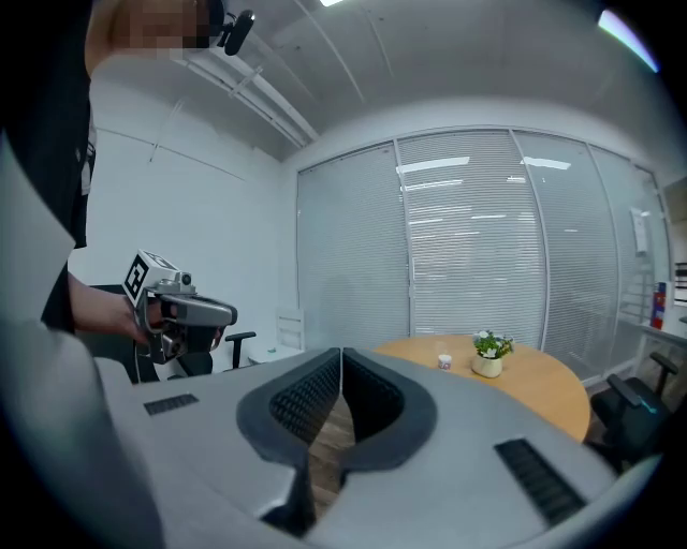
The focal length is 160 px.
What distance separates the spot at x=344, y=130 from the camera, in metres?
About 1.448 m.
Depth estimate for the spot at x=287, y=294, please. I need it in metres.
1.660 m, roughly.
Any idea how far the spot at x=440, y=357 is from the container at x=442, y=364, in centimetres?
It's about 3.0 cm.
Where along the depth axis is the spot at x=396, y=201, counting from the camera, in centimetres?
Close to 125.0 cm.
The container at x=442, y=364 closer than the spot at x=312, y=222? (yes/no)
yes
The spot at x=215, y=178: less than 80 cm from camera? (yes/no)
no
